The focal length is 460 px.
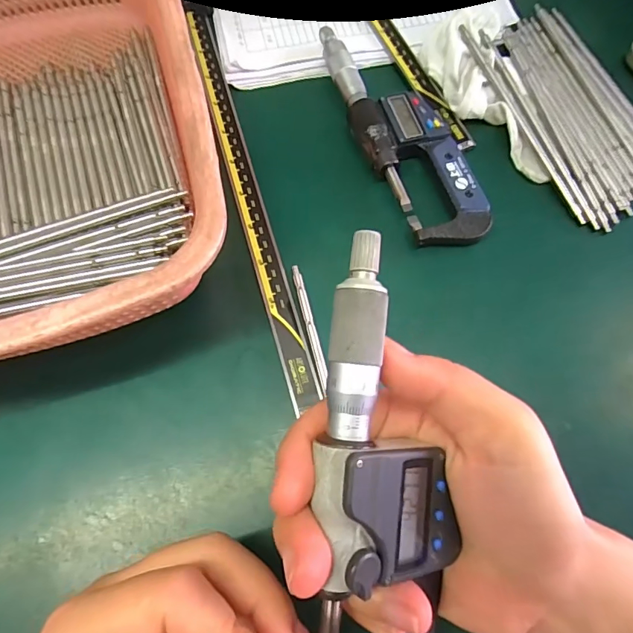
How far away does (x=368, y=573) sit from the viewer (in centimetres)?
13.6

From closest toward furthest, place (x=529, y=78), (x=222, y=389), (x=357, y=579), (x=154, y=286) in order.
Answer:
(x=357, y=579) → (x=154, y=286) → (x=222, y=389) → (x=529, y=78)

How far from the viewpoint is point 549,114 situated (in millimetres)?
305

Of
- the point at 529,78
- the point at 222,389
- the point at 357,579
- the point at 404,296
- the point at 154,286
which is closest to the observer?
the point at 357,579

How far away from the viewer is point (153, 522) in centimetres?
22.7

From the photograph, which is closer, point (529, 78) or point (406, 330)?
point (406, 330)

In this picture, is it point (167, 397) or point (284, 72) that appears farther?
point (284, 72)

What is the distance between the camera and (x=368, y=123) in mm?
291

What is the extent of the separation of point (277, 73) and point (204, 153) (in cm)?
15.2

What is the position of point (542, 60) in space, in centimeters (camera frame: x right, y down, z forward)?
(15.9, -18.0, 32.1)

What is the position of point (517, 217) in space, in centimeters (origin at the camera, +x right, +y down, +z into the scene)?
(12.8, -6.3, 29.1)

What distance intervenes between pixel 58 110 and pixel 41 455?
0.707 feet

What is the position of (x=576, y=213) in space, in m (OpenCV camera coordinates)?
(0.162, -0.064, 0.284)

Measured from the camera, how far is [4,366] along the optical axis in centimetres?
24.7

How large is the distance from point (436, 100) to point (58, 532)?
1.124 feet

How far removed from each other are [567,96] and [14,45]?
39.0 centimetres

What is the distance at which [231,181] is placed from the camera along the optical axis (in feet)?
0.949

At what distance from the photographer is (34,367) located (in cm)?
24.7

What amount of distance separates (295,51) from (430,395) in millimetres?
289

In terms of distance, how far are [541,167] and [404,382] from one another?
0.217m

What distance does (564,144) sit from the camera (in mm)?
298

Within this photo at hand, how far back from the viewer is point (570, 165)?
11.52 inches

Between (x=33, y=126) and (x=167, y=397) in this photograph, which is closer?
(x=167, y=397)
